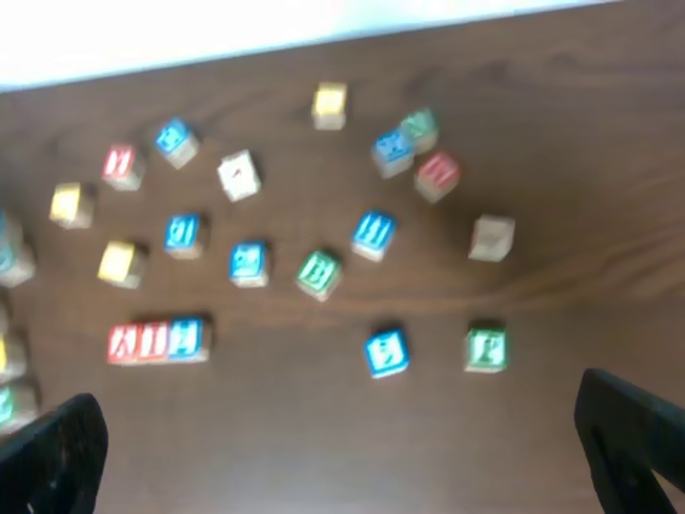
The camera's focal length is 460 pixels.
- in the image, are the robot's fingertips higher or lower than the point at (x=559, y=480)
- Higher.
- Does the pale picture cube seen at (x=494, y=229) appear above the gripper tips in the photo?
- Yes.
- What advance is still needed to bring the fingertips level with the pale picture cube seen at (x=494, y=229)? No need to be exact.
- 13 inches.
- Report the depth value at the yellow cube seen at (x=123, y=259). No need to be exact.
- 18 inches.
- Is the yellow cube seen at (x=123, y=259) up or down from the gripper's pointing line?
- Down.
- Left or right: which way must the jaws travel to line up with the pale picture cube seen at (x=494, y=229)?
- Right.
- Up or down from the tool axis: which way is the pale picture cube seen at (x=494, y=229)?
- Down.
